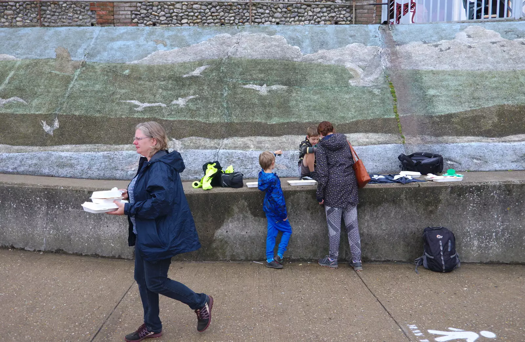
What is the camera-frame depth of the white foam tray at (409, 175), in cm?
556.2
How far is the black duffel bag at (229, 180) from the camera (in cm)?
511.7
